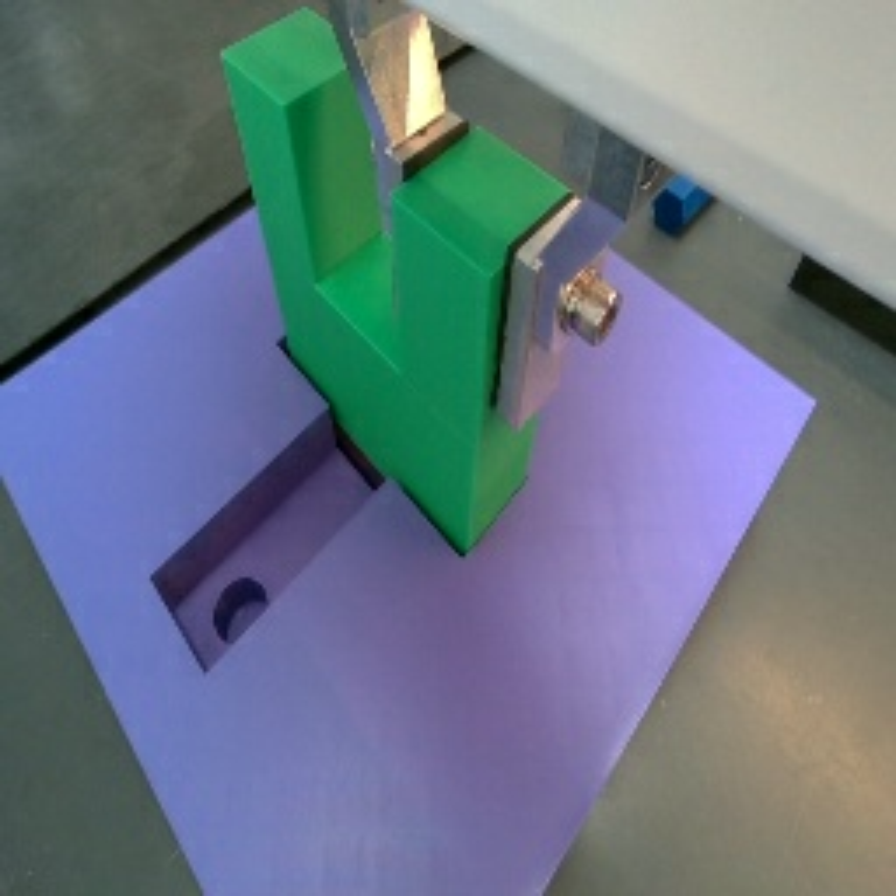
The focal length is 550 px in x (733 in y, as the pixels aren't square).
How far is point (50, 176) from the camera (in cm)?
28.7
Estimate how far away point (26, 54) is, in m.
0.28
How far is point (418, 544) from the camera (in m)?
0.18
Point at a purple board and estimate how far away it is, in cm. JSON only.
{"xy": [407, 715], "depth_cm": 15.7}
